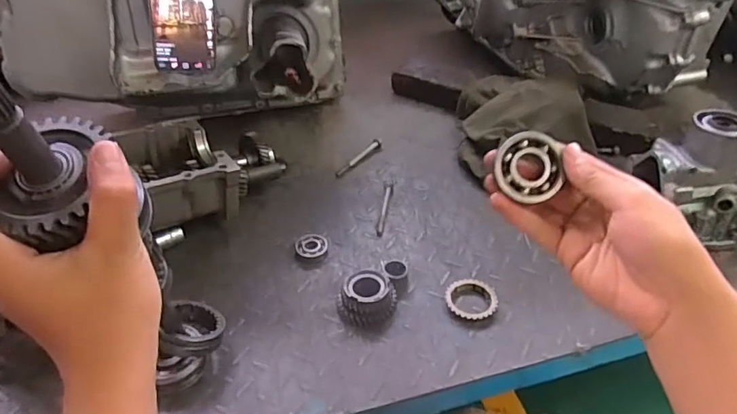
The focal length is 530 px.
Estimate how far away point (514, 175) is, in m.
0.387
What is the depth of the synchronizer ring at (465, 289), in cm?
58.6
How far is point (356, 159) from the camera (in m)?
0.803
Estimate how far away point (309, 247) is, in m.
0.644
